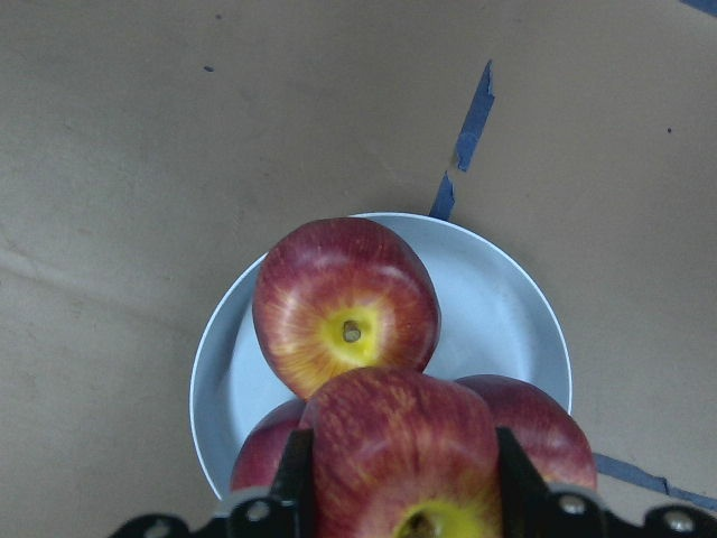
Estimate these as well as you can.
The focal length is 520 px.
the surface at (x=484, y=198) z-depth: 25.9 cm
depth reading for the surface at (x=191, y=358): 26.2 cm
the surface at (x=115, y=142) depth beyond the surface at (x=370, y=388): 9.5 cm
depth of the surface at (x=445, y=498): 13.8 cm
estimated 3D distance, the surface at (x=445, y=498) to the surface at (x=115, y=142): 21.3 cm
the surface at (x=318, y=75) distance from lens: 24.7 cm
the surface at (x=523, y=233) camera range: 26.2 cm
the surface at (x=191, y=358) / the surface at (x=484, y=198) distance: 16.7 cm
